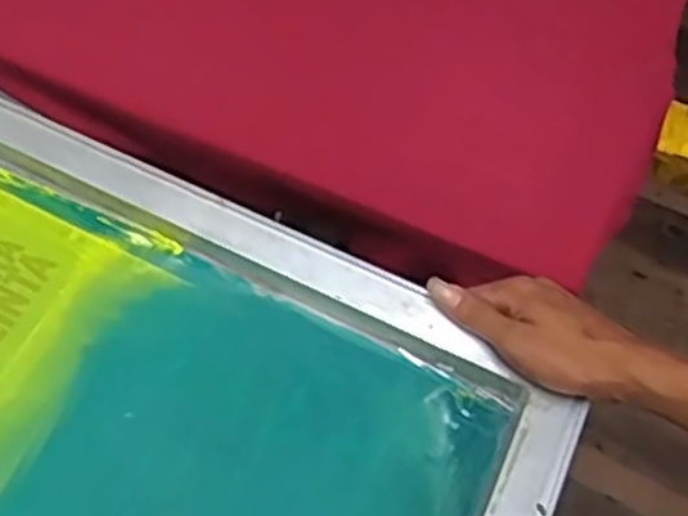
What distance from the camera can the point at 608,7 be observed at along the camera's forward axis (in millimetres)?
779

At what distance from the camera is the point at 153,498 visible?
0.546 metres

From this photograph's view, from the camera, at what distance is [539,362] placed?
0.549 m

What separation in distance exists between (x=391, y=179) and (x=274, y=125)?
0.337 ft

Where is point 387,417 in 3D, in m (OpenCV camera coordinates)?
(0.026, 0.102, 0.583)

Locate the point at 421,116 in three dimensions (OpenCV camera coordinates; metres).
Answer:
(0.059, -0.113, 0.694)

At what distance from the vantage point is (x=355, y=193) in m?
0.667

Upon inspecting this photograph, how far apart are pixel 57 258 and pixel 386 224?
0.808 feet

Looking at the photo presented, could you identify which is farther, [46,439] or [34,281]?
[34,281]

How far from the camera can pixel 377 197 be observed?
2.184 ft

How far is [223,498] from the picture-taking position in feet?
1.812

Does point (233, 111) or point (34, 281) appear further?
point (233, 111)

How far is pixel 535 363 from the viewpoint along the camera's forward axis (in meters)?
0.550

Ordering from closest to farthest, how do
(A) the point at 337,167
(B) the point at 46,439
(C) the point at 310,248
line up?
1. (B) the point at 46,439
2. (C) the point at 310,248
3. (A) the point at 337,167

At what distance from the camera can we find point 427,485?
56.7 cm

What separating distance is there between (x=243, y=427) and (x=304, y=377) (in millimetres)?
52

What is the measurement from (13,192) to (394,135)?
0.296 meters

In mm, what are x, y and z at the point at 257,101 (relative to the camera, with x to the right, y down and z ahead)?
(-71, -128, 699)

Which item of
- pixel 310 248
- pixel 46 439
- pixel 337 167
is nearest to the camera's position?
pixel 46 439

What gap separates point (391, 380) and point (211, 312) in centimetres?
13.1

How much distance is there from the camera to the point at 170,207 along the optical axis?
0.616 m

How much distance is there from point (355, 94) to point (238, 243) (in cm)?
17.5
